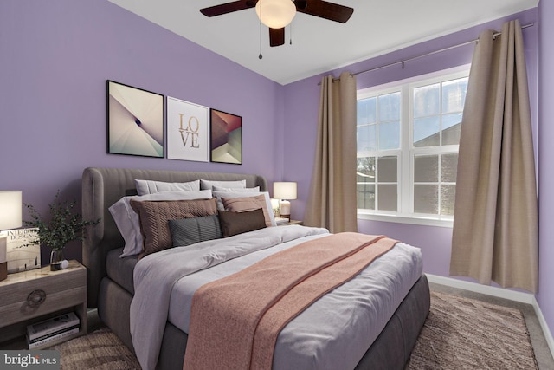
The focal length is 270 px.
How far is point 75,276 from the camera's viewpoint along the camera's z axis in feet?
6.07

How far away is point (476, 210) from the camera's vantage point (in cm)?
266

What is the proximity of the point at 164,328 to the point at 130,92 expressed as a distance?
2123 mm

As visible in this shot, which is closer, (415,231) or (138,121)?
(138,121)

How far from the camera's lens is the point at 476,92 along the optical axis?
2.61 m

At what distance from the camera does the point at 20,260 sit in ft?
5.93

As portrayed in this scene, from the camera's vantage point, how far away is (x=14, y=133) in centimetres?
190

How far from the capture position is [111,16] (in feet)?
7.79

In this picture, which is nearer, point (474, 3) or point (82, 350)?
point (82, 350)

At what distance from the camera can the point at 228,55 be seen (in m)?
3.38

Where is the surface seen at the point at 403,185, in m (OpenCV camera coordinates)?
(1.56, 0.00, 3.29)

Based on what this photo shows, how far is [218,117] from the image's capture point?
3311mm

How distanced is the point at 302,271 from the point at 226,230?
1024 mm

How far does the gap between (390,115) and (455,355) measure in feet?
8.66

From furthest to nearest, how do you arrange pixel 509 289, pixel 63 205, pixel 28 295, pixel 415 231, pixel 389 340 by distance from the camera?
pixel 415 231
pixel 509 289
pixel 63 205
pixel 28 295
pixel 389 340

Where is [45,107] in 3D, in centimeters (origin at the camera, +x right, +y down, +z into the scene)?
(-177, -59, 204)

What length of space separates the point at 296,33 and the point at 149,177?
2135 millimetres

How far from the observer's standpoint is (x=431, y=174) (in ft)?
10.3

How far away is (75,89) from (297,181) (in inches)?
113

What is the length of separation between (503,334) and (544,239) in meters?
0.84

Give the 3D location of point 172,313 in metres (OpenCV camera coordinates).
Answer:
(-0.54, 0.66, 1.37)

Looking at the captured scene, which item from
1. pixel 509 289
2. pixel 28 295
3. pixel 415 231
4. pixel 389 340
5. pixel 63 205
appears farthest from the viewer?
pixel 415 231

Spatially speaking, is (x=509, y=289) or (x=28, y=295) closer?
(x=28, y=295)
